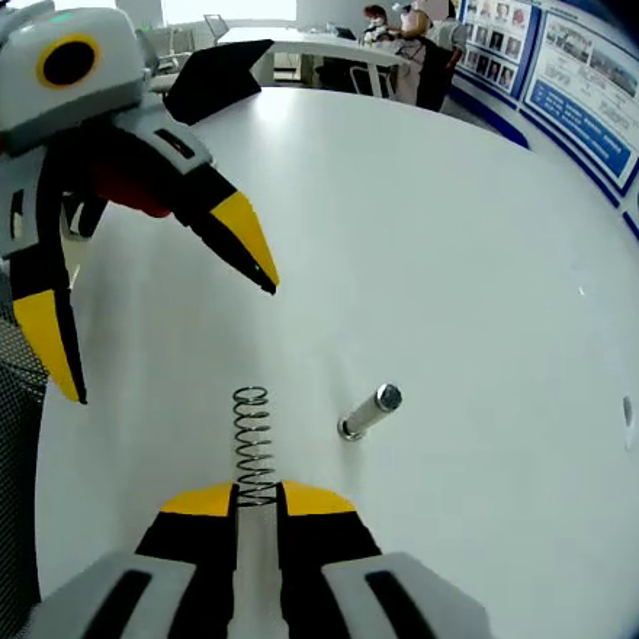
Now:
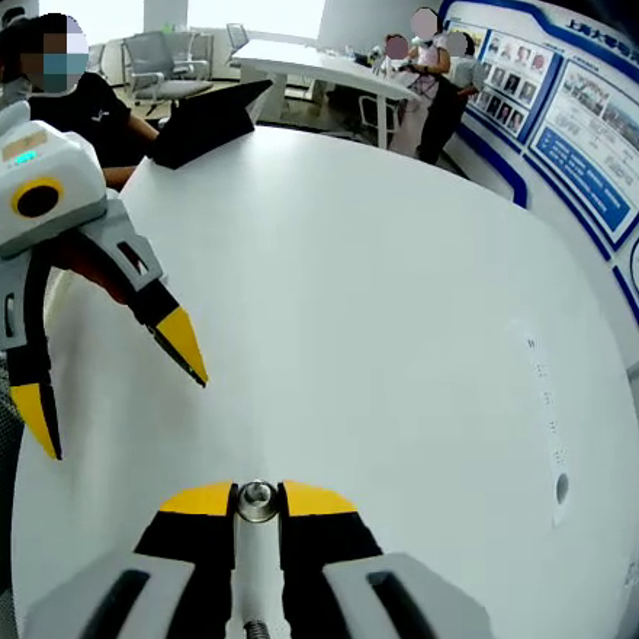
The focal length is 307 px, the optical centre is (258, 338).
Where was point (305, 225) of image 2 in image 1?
[335, 159]
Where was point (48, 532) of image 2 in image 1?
[77, 518]
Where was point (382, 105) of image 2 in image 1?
[374, 73]
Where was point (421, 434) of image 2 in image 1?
[500, 346]
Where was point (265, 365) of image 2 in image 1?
[328, 280]
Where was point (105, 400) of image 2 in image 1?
[142, 339]
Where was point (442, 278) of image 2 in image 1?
[477, 203]
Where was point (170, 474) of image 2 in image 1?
[235, 415]
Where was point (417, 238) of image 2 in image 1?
[444, 170]
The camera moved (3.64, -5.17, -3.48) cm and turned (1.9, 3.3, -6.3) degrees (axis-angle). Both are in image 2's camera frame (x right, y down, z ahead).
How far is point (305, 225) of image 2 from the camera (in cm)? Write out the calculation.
In image 1: (335, 159)
Lens distortion: too large to triangulate
Depth by eye ≈ 35.4 cm
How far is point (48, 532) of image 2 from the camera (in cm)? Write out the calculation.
In image 1: (77, 518)
Lens distortion: too large to triangulate
Depth by eye ≈ 16.1 cm
